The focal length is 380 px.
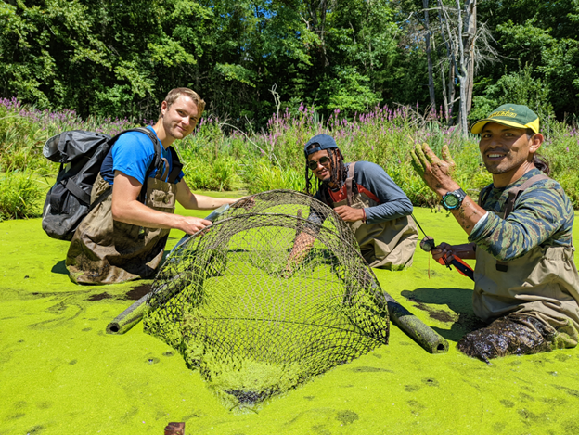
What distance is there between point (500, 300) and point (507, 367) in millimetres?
422

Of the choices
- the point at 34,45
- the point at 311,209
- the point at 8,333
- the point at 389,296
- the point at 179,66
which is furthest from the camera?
the point at 179,66

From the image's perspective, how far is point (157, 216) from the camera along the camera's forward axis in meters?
2.36

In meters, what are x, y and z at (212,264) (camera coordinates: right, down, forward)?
(-0.62, 0.38, 3.05)

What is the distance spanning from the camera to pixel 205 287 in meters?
2.78

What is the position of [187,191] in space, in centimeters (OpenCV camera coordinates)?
(-87, -22, 322)

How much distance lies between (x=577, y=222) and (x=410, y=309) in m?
4.05

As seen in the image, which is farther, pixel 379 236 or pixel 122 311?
pixel 379 236

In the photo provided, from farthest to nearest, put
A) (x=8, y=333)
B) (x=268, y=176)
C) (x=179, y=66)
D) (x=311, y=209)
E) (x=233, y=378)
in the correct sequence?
(x=179, y=66) → (x=268, y=176) → (x=311, y=209) → (x=8, y=333) → (x=233, y=378)

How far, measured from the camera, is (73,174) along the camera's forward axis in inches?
112

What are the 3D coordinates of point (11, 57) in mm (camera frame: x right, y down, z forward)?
(-11739, -6742, 15977)

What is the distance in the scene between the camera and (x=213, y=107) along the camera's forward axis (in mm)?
20219

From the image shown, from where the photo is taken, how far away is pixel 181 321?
7.02 feet

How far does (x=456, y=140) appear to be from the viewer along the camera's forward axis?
7.73 metres

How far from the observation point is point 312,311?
2.46 m

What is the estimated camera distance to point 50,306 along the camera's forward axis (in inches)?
93.7

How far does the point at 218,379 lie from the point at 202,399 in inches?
5.2

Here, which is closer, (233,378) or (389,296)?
(233,378)

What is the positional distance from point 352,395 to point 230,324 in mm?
886

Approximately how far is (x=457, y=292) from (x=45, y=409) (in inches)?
106

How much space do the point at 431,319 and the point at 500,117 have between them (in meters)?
1.30

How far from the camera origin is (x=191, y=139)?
858cm

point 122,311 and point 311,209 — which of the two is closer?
point 122,311
